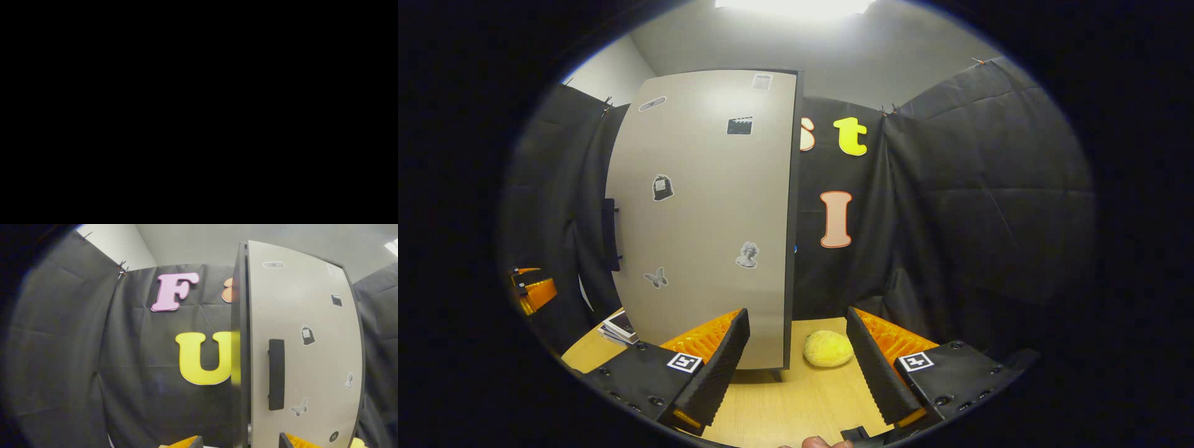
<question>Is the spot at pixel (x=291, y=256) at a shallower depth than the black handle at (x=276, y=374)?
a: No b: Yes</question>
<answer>a</answer>
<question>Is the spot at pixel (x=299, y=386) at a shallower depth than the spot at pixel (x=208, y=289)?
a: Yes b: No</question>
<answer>a</answer>
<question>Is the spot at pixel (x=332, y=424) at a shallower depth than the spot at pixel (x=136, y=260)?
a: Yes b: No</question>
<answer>a</answer>
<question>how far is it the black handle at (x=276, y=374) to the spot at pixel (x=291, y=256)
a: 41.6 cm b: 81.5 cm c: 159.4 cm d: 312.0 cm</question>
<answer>a</answer>
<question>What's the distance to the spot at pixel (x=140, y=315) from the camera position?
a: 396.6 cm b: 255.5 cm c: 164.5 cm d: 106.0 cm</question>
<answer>d</answer>
